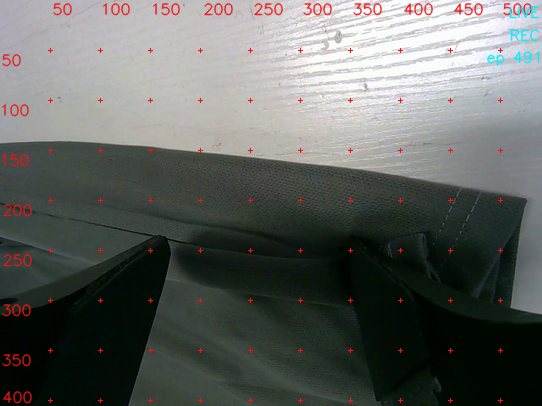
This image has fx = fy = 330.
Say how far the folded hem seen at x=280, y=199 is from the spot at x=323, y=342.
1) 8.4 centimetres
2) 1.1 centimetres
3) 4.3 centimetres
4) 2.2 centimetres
1
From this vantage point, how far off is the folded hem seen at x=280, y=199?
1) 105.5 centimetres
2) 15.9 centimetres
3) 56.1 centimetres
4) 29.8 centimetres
2
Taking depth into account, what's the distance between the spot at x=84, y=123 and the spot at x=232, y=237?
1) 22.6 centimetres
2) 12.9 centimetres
2
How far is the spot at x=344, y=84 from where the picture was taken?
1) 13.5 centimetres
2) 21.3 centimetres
1
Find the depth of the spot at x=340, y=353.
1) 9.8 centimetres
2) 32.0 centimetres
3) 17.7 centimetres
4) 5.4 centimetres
3
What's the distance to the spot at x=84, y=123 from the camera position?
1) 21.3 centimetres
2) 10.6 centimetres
1
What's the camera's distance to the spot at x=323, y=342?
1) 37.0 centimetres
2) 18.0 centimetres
2
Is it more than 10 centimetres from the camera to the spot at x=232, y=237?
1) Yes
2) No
1
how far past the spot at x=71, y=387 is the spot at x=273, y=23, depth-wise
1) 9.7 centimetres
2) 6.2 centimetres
2
